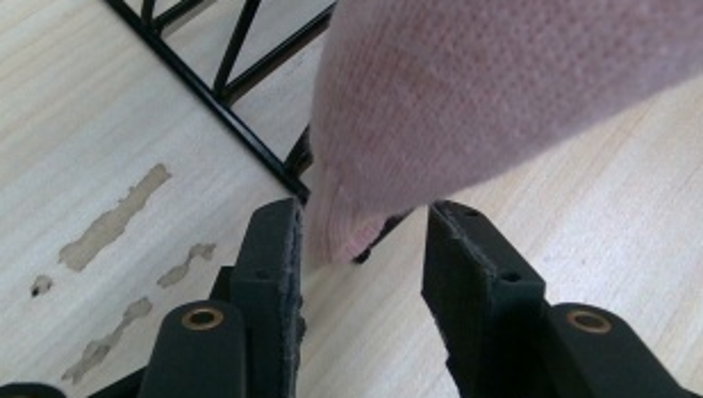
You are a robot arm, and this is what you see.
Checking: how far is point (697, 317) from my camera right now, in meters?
Approximately 0.164m.
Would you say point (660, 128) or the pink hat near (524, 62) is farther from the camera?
Point (660, 128).
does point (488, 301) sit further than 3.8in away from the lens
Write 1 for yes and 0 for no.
0
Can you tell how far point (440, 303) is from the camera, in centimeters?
Looks like 9.8cm.
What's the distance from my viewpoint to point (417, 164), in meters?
Its depth is about 0.075m.
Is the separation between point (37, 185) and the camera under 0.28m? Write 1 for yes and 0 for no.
1
